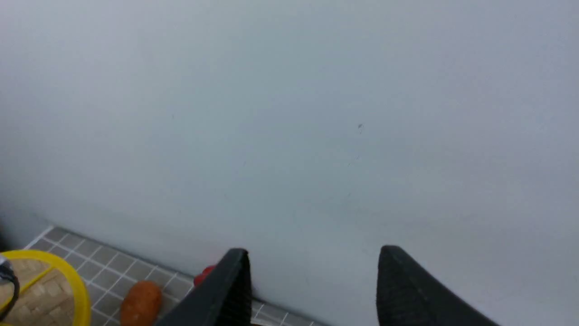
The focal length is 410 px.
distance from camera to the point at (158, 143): 24 inches
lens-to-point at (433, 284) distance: 4 inches
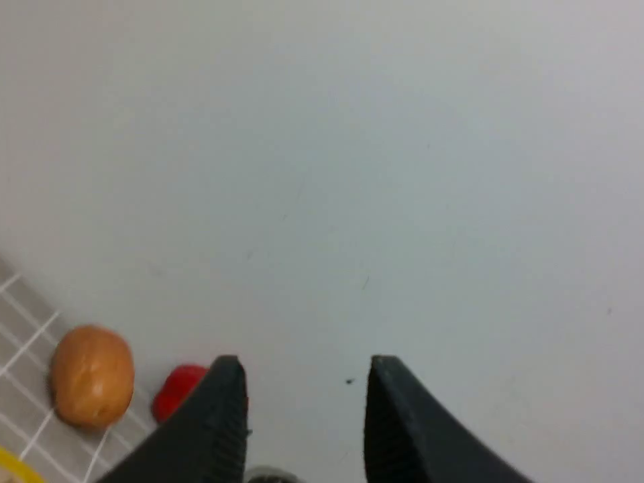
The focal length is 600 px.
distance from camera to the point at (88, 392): 17 inches
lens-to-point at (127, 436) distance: 20 inches
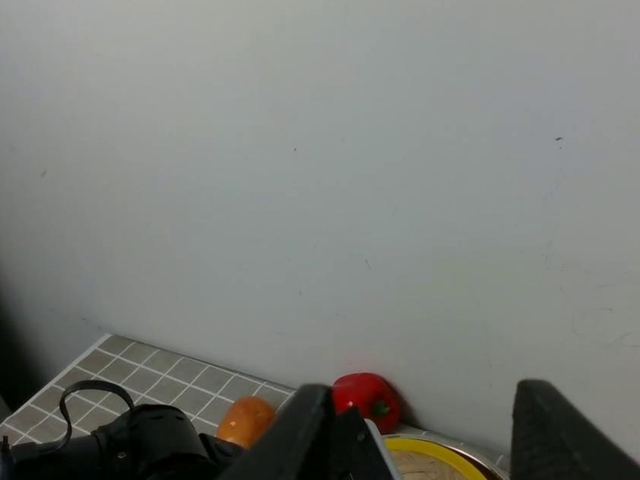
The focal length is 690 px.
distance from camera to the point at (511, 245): 24 inches
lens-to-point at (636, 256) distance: 22 inches
